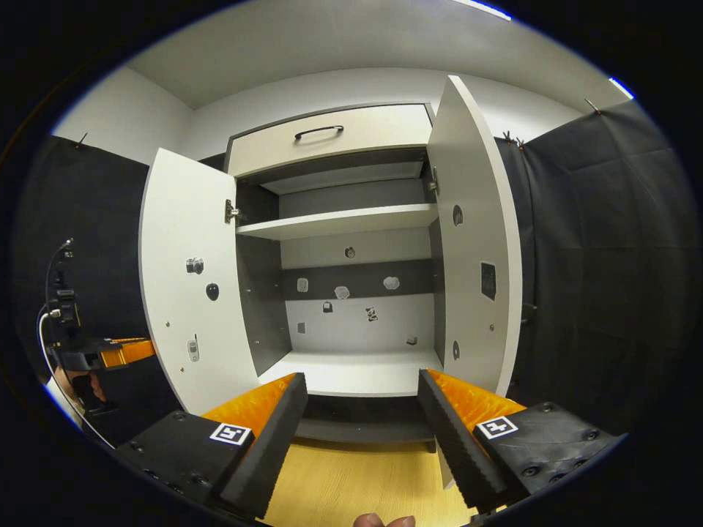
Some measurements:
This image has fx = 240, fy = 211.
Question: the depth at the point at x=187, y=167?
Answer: 32.7 centimeters

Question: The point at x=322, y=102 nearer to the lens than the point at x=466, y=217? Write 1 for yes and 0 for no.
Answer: 0

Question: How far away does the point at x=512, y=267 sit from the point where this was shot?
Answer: 17.0 centimeters

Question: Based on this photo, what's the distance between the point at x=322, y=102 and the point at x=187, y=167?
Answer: 100.8 centimeters

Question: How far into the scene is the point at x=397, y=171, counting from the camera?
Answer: 59.5 centimeters

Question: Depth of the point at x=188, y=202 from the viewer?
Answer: 34.5 centimeters

